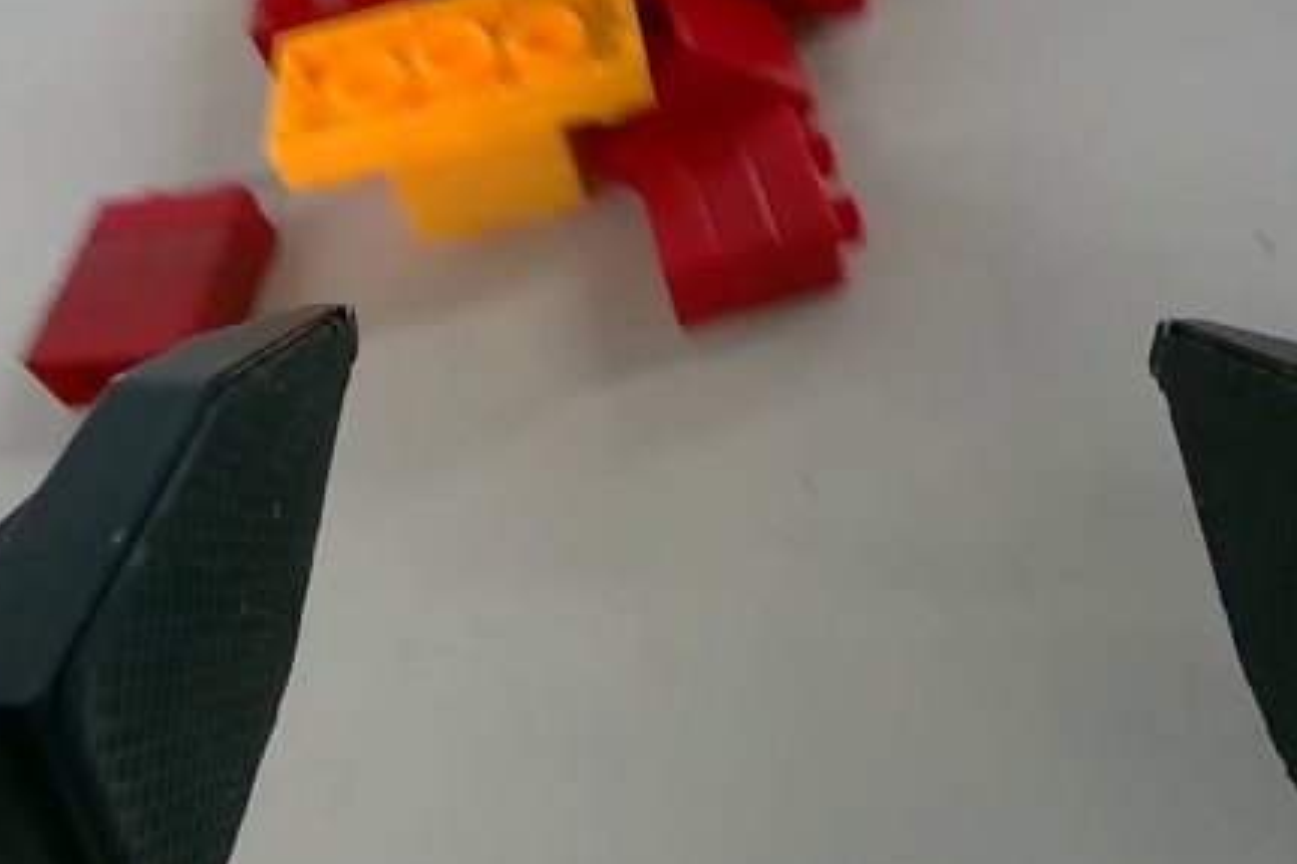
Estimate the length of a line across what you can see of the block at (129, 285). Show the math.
Physical size ≈ 4.1 cm
Edges: (34, 338), (261, 213)
Apparent size = sqrt((261 - 34)^2 + (338 - 213)^2) = 259 px
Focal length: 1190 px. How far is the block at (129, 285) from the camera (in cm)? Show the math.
Distance from the camera = focal length * physical size / apparent size = 1190 * 4.1 / 259 = 18.8 cm
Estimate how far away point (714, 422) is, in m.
0.17
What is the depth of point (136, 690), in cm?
6.2
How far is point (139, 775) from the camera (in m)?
0.06
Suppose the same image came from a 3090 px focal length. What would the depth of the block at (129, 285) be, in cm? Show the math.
Distance from the camera = focal length * physical size / apparent size = 3090 * 4.1 / 259 = 48.9 cm
